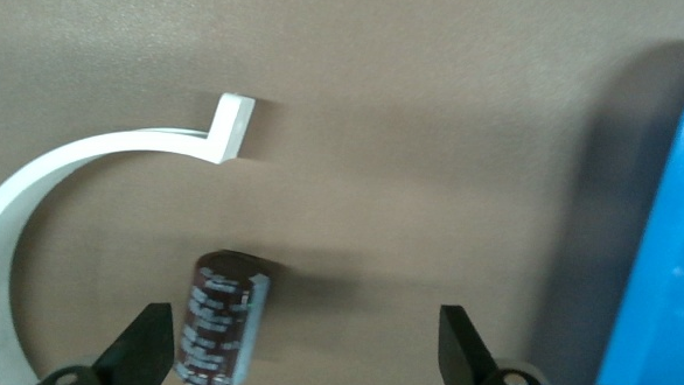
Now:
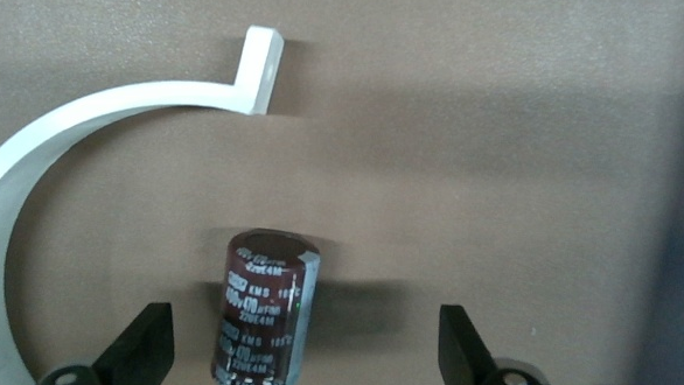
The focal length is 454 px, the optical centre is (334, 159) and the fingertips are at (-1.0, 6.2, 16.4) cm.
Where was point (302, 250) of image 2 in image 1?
[255, 272]
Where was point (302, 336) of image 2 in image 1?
[251, 342]
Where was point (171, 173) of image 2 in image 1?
[151, 199]
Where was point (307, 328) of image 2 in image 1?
[259, 335]
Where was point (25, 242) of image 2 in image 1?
[27, 254]
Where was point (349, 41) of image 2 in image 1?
[310, 103]
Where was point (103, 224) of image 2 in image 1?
[92, 241]
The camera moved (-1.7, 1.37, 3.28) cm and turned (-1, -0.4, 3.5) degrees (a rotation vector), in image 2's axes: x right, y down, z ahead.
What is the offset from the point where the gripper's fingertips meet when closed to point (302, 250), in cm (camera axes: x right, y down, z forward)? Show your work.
Same point in image 1: (255, 272)
Lens distortion: small
With the camera's turn undone = (255, 272) rotated by (1, 0.4, -3.5) degrees = (265, 268)
Parallax in x = 265 - 302 = -37 px
Pixels from centre = 265 - 334 = -69 px
Depth = (focal length × move right - pixels from centre × move ahead) / parallax = (454 × (-1.7) - (-69) × 3.28) / (-37) = (-771.8 - (-226.32)) / (-37) = -545.48 / (-37) = 14.7 cm
Right of the camera = (x - centre x) × depth / focal length = (302 - 334) × 14.7 / 454 = -1.0 cm
Down from the camera = (y - centre y) × depth / focal length = (250 - 159) × 14.7 / 454 = 2.9 cm
Offset = (right, down, depth) - fingertips = (-1.0, 2.9, 14.7) - (-1.0, 6.2, 16.4) = (0.0, -3.3, -1.7) cm
Between the fingers? no
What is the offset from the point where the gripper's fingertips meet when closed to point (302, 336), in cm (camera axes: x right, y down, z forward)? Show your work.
Same point in image 1: (251, 342)
Lens distortion: small
With the camera's turn undone = (251, 342) rotated by (1, 0.4, -3.5) degrees = (266, 337)
Parallax in x = 266 - 302 = -36 px
Pixels from centre = 266 - 334 = -68 px
Depth = (focal length × move right - pixels from centre × move ahead) / parallax = (454 × (-1.7) - (-68) × 3.28) / (-36) = (-771.8 - (-223.04)) / (-36) = -548.76 / (-36) = 15.2 cm
Right of the camera = (x - centre x) × depth / focal length = (302 - 334) × 15.2 / 454 = -1.1 cm
Down from the camera = (y - centre y) × depth / focal length = (336 - 159) × 15.2 / 454 = 5.9 cm
Offset = (right, down, depth) - fingertips = (-1.1, 5.9, 15.2) - (-1.0, 6.2, 16.4) = (-0.1, -0.3, -1.2) cm
Between the fingers? yes
